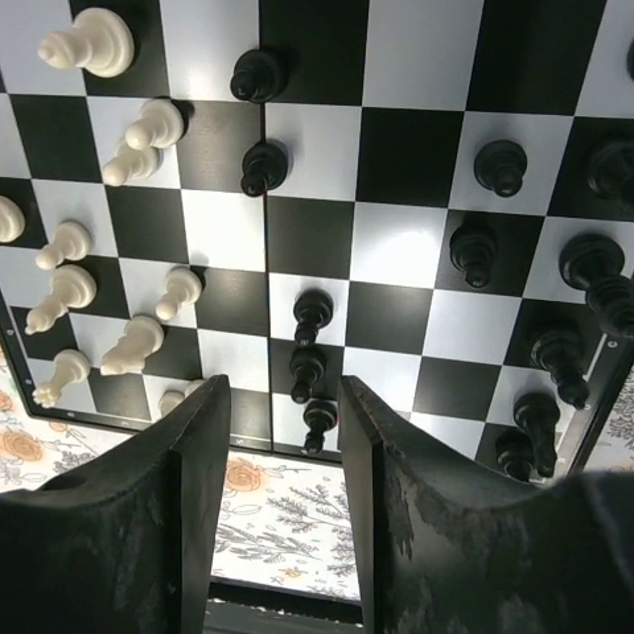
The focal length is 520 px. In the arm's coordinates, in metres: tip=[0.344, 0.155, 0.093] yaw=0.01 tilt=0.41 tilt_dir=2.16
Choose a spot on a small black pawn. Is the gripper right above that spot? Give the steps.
Small black pawn: at (499, 161)
Where the gripper would land: (319, 291)
Gap right in the image: about 0.056 m
Gap up in the image: about 0.055 m
Image right, in the arm's axes = (cos(yaw), sin(yaw)) = (cos(0.01), sin(0.01)) = (1.000, 0.010)
Image up, in the arm's axes = (-sin(yaw), cos(yaw)) = (-0.010, 1.000)
Move = gap right * image right + gap up * image up = 0.056 * (1.000, 0.010) + 0.055 * (-0.010, 1.000) = (0.055, 0.056) m
Goal = tip + move = (0.344, 0.155) + (0.055, 0.056) = (0.399, 0.211) m
Length of the move = sqrt(0.055^2 + 0.056^2) = 0.078 m
Lined up (within 0.02 m)? 0.078 >= 0.02, so no
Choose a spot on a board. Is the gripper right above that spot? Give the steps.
Board: at (400, 89)
Where the gripper would land: (319, 291)
Gap right in the image: about 0.025 m
Gap up in the image: about 0.074 m
Image right, in the arm's axes = (cos(yaw), sin(yaw)) = (cos(0.01), sin(0.01)) = (1.000, 0.010)
Image up, in the arm's axes = (-sin(yaw), cos(yaw)) = (-0.010, 1.000)
Move = gap right * image right + gap up * image up = 0.025 * (1.000, 0.010) + 0.074 * (-0.010, 1.000) = (0.024, 0.074) m
Goal = tip + move = (0.344, 0.155) + (0.024, 0.074) = (0.368, 0.229) m
Length of the move = sqrt(0.024^2 + 0.074^2) = 0.078 m
Lined up (within 0.02 m)? 0.078 >= 0.02, so no
